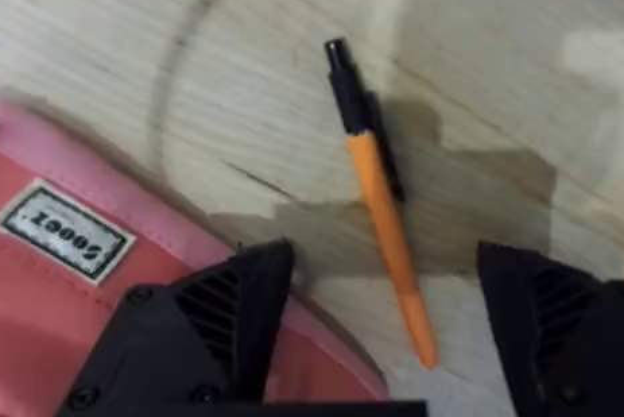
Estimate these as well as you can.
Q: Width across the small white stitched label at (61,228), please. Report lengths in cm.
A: 2.1
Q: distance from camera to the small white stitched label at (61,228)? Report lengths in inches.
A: 6.3
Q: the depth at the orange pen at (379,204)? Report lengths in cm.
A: 18.8
